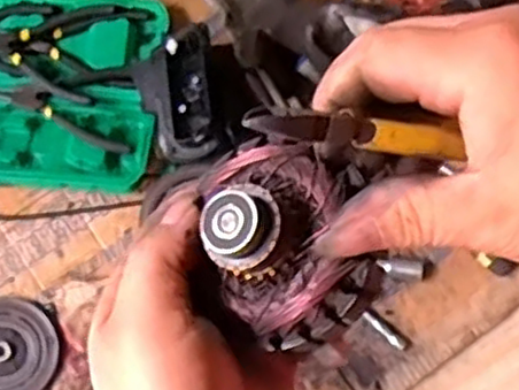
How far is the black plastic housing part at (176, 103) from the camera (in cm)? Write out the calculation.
Edges: (169, 36), (183, 164)
True span ≈ 12.5 cm
Apparent span = √((183 − 169)² + (164 − 36)²) = 129 px
Focal length ≈ 800 px
Distance = focal length × true span / apparent span = 800 × 12.5 / 129 = 77.5 cm
